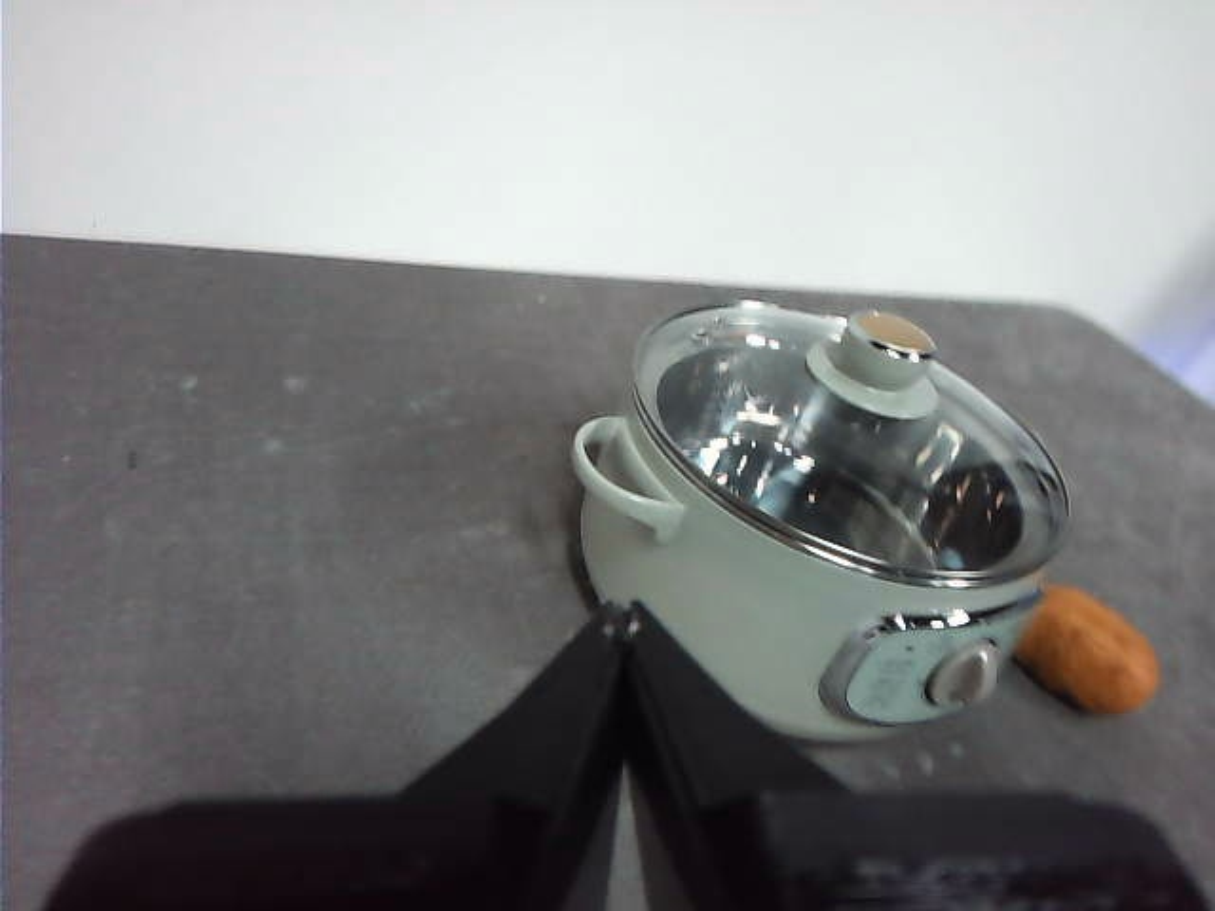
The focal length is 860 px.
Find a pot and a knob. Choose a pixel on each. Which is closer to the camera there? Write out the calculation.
Pot: at (824, 511), depth ≈ 55.9 cm
Knob: at (963, 678), depth ≈ 39.5 cm
Compare the depths: 39.5 < 55.9
Closer: knob
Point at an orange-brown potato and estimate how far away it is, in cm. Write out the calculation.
Location: (1083, 650)
Opposite edges: (1068, 697), (1116, 611)
Size in pixels = sqrt((1116 - 1068)^2 + (697 - 611)^2) = 98 px
Real size ≈ 6.0 cm
Depth = focal length * real size / size in pixels = 860 * 6.0 / 98 = 52.7 cm
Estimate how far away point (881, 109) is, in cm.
85.2
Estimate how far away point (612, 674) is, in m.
0.11
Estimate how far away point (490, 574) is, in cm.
49.9
